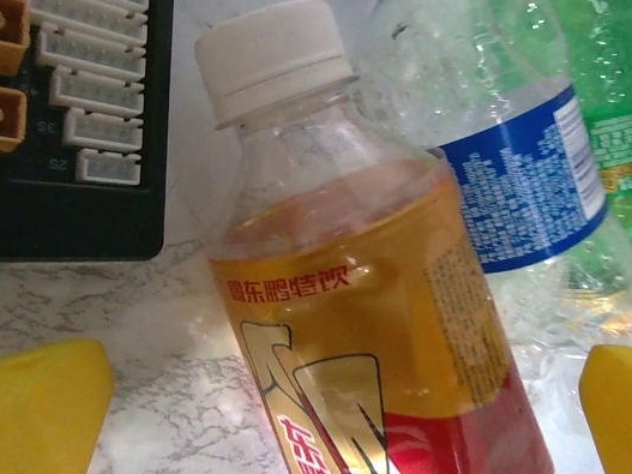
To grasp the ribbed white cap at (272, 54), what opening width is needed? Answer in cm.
Approximately 1.7 centimetres.
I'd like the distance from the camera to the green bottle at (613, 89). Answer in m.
Approximately 0.166 metres.
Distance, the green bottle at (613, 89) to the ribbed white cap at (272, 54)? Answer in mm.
Approximately 137 millimetres.
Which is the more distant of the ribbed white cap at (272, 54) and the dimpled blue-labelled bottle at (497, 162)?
The dimpled blue-labelled bottle.
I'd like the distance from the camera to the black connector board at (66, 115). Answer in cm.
Approximately 8.5 centimetres.
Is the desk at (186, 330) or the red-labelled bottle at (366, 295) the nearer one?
The red-labelled bottle.
